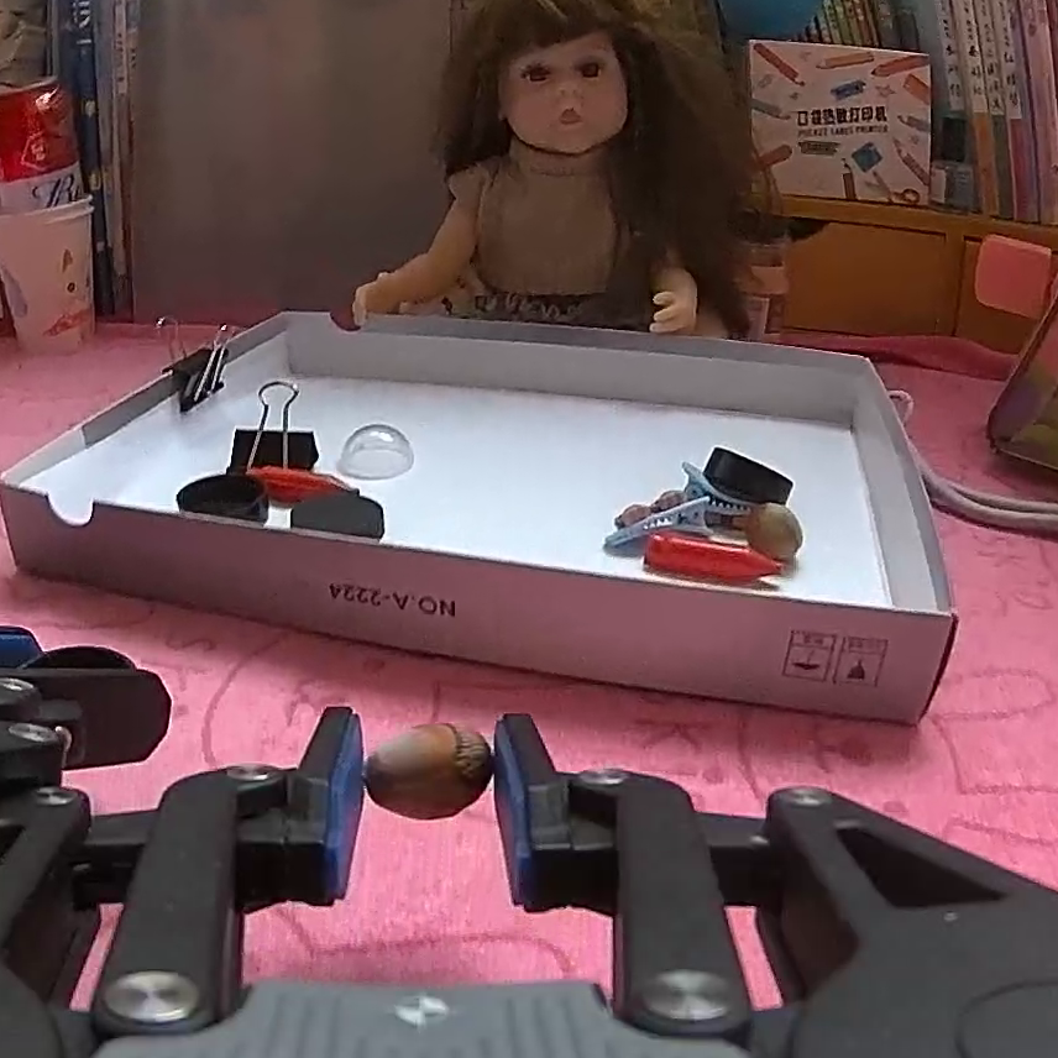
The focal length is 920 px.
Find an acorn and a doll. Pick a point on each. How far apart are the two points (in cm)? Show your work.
Acorn: at (424, 774), depth ≈ 14.2 cm
Doll: at (596, 143), depth ≈ 45.4 cm
Difference across the image ≈ 25.1 cm
Depth difference = 45.4 − 14.2 = 31.2 cm
Distance = √(difference across the image² + depth difference²) = √(25.1² + 31.2²) = 40.0 cm
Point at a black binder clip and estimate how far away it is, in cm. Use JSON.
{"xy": [198, 372], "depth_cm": 40.6}
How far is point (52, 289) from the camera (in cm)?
56.9
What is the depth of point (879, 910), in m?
0.063
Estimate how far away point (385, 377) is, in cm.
47.7
